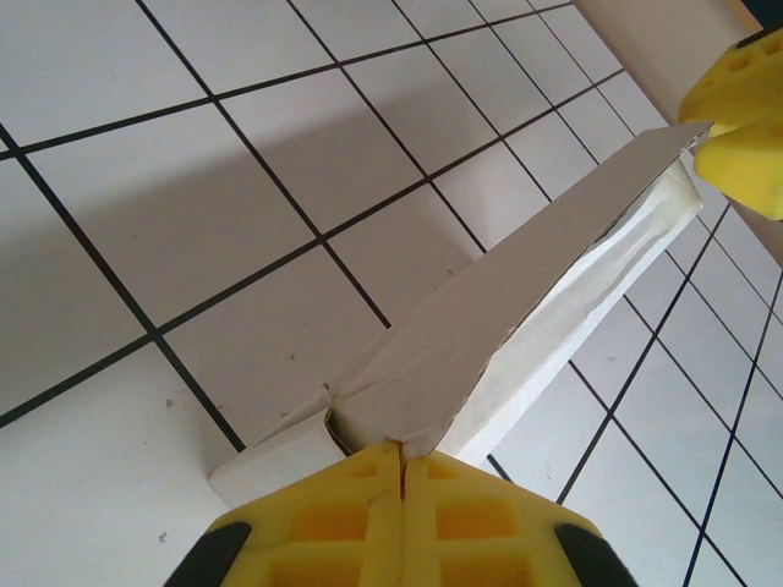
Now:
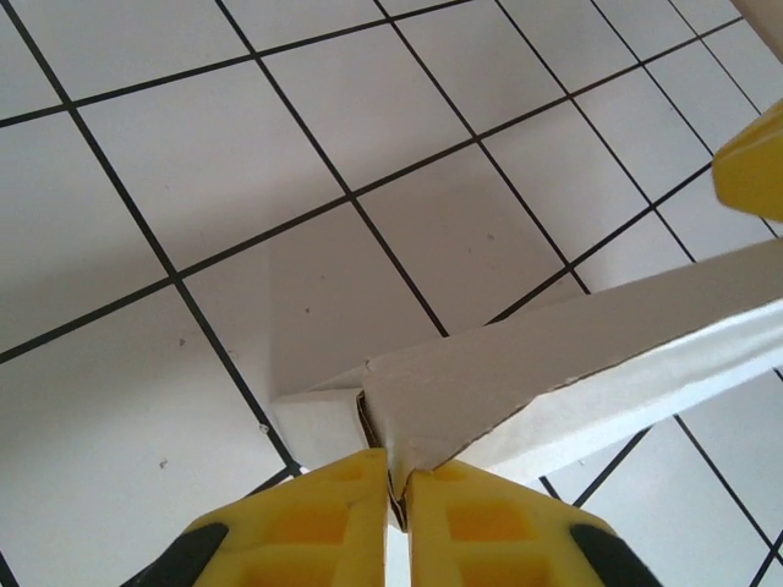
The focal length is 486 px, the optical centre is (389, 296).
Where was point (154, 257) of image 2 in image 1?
[130, 314]
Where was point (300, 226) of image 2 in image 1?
[276, 272]
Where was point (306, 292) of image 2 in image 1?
[289, 339]
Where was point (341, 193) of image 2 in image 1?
[312, 237]
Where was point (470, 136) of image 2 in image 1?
[422, 176]
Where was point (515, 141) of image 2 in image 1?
[461, 179]
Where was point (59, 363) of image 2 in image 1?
[34, 441]
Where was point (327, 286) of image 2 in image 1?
[309, 331]
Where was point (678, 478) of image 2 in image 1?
[625, 479]
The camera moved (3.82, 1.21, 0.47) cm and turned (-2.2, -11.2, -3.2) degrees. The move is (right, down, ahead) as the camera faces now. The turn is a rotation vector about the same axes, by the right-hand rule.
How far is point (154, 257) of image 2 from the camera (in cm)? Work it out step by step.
Match in image 1: (130, 314)
Lens distortion: small
With the camera's turn undone = (130, 314) rotated by (2.2, 11.2, 3.2) degrees = (242, 284)
Shift in x = 242 − 154 = 88 px
Pixels from centre = 242 − 389 = -147 px
Depth = (focal length × move right − pixels from centre × move ahead) / shift = (486 × 3.82 − (-147) × 0.47) / 88 = (1856.52 − (-69.09)) / 88 = 1925.61 / 88 = 21.9 cm
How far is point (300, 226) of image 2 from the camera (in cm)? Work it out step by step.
Match in image 1: (276, 272)
Lens distortion: small
With the camera's turn undone = (276, 272) rotated by (2.2, 11.2, 3.2) degrees = (375, 251)
Shift in x = 375 − 300 = 75 px
Pixels from centre = 375 − 389 = -14 px
Depth = (focal length × move right − pixels from centre × move ahead) / shift = (486 × 3.82 − (-14) × 0.47) / 75 = (1856.52 − (-6.58)) / 75 = 1863.1 / 75 = 24.8 cm
